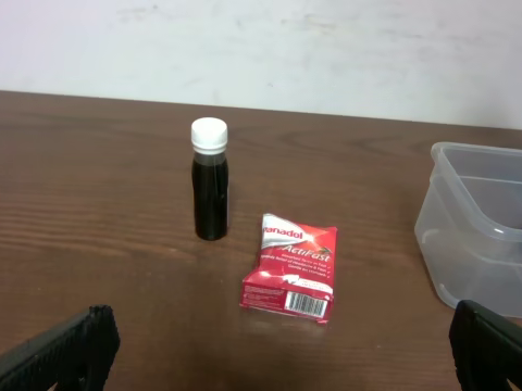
Euclidean distance to the container @ (498, 186) from fingertips: 32.5cm
the white cap range from camera: 28.9cm
the white cap sideways correction: 5.3cm left
